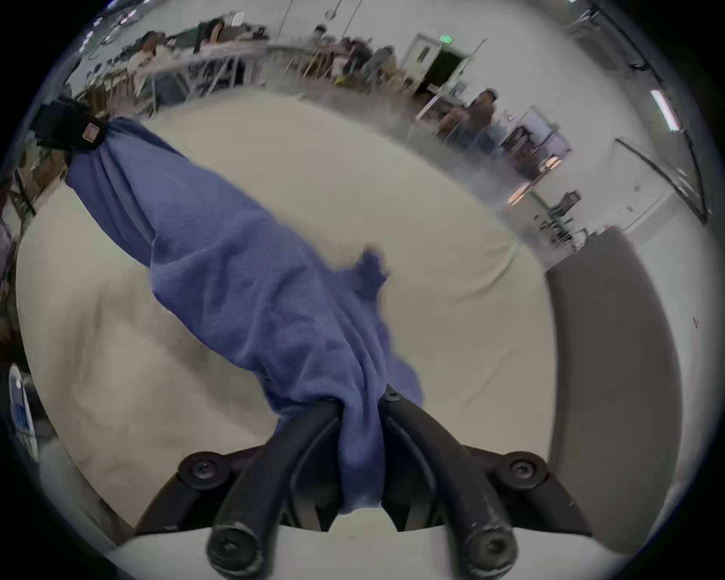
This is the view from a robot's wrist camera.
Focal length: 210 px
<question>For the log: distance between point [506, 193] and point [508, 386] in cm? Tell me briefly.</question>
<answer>Just about 415.4 centimeters.</answer>
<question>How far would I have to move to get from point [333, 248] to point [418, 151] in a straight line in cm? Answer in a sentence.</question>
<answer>The distance is about 254.9 centimeters.</answer>
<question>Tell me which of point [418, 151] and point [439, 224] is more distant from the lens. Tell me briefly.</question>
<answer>Farther: point [418, 151]</answer>
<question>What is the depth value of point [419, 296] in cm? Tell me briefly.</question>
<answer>Roughly 42.4 centimeters.</answer>
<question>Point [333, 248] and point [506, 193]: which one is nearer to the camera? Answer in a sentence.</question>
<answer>Point [333, 248] is nearer.</answer>
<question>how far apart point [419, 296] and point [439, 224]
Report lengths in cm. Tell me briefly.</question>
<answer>Roughly 28.7 centimeters.</answer>
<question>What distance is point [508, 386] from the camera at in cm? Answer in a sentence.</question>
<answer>It's roughly 40.8 centimeters from the lens.</answer>
